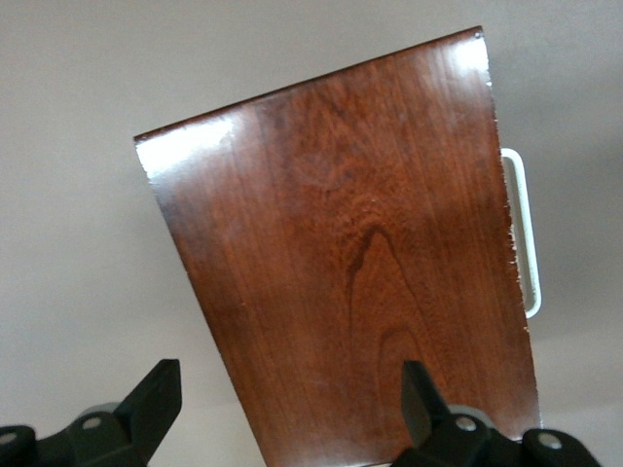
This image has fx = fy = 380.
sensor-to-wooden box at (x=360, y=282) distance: 30.3cm
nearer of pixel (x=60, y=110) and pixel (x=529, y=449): pixel (x=529, y=449)
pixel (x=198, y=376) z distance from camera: 59.9cm
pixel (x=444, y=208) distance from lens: 28.1cm
